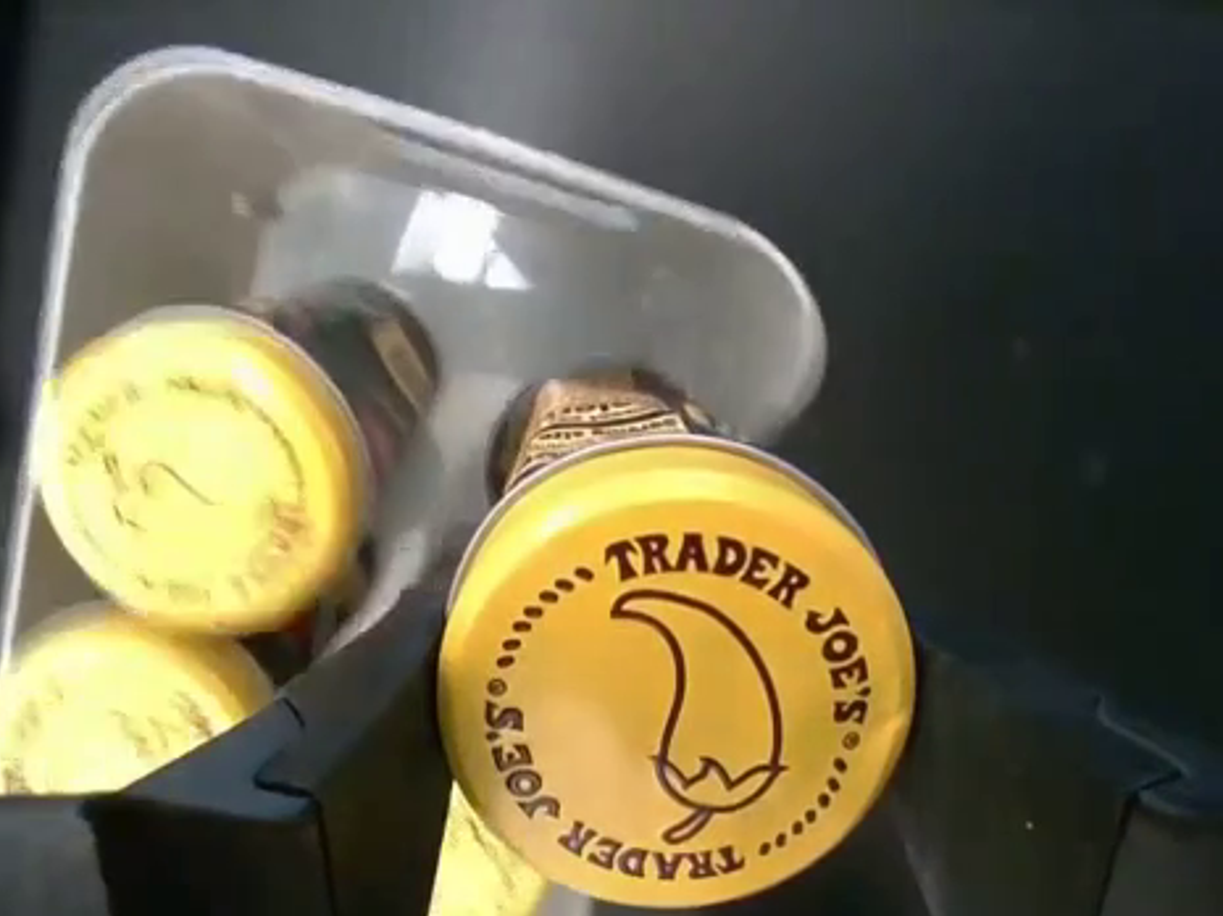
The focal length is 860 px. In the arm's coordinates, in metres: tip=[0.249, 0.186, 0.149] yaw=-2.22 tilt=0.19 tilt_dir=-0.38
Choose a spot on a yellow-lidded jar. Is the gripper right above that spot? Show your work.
Yellow-lidded jar: at (674, 669)
Spot straight below the gripper: (653, 633)
Error right in the image ≈ 0.002 m
Error up in the image ≈ 0.006 m, ignoring height (the point only appears below the landing spot because of the viewpoint)
Image right, in the arm's axes = (cos(yaw), sin(yaw)) = (cos(-2.22), sin(-2.22)) = (-0.605, -0.797)
Image up, in the arm's axes = (-sin(yaw), cos(yaw)) = (0.797, -0.605)
Move = error right * image right + error up * image up = 0.002 * (-0.605, -0.797) + 0.006 * (0.797, -0.605) = (0.004, -0.005) m
Target = tip + move = (0.249, 0.186) + (0.004, -0.005) = (0.253, 0.181) m
Distance to move = sqrt(0.004^2 + (-0.005)^2) = 0.006 m
Lined up (within 0.02 m)? 0.006 < 0.02, so yes
